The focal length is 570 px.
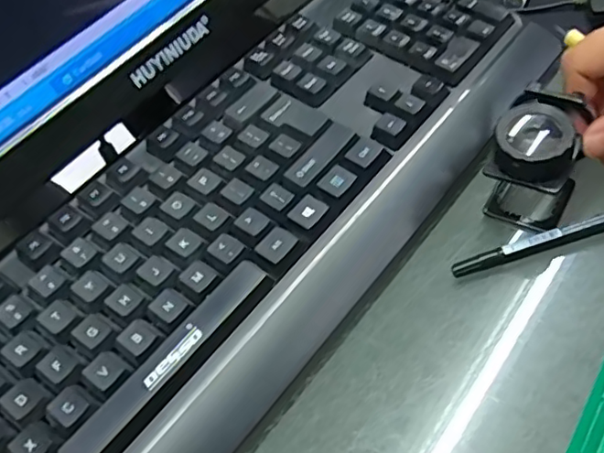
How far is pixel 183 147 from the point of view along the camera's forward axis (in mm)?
336

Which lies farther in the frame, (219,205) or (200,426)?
(219,205)

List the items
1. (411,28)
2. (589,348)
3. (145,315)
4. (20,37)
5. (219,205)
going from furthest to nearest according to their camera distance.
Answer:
(20,37), (411,28), (219,205), (145,315), (589,348)

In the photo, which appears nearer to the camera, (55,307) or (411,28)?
(55,307)

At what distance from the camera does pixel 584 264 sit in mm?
274

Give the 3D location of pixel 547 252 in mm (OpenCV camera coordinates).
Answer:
(126, 13, 277)

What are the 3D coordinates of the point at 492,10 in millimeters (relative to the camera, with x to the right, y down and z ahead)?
(126, -142, 368)

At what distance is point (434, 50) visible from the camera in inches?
13.81

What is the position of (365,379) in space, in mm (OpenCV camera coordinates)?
(31, 72, 266)

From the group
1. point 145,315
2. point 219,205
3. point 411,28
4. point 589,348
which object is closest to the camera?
point 589,348

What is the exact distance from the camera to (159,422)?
25.9 cm

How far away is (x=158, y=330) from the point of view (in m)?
0.27

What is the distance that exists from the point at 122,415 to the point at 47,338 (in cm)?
5.6

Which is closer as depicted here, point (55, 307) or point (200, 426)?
point (200, 426)

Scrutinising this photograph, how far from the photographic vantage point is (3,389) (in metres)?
0.27

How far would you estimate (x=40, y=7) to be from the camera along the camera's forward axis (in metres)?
0.55

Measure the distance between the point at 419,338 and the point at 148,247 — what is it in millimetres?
142

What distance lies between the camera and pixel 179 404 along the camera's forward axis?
0.864 ft

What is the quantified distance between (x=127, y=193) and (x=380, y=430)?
180 mm

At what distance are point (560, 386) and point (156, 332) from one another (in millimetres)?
185

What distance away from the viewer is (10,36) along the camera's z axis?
1.809 feet

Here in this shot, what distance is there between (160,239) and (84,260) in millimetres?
37

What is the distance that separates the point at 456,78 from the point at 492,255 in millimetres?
122
